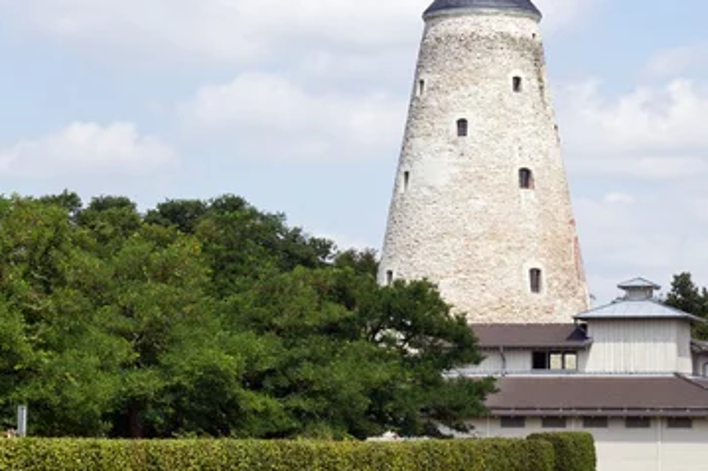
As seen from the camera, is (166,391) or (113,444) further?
(166,391)

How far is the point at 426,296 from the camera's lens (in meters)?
59.3

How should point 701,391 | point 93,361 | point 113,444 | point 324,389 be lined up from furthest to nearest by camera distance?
point 701,391
point 324,389
point 93,361
point 113,444

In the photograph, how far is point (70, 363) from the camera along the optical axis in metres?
38.9

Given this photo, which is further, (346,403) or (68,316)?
(346,403)

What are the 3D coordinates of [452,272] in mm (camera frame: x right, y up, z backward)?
(4030, -1531, -75608)

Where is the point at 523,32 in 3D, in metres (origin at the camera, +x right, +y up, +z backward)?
(7.07, 8.47, -76.95)

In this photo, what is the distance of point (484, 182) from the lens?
75.8 meters

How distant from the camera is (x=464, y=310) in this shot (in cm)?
7502

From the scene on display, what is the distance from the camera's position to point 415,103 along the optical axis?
77.8m

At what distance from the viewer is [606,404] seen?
66439 millimetres

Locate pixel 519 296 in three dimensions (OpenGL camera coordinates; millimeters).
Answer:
(6754, -2491, -75508)

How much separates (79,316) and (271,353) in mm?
9650

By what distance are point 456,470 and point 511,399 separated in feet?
70.8

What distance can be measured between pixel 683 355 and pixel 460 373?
9.84 meters

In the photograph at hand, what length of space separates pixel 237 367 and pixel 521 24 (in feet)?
111

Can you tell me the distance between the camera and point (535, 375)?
72.2 metres

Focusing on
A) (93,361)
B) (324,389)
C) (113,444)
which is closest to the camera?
(113,444)

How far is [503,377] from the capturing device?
7216 centimetres

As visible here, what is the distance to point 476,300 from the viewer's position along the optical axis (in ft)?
247

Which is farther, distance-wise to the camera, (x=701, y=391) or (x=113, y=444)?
(x=701, y=391)

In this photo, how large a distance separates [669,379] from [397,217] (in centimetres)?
1411

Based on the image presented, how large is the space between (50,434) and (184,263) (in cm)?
1066
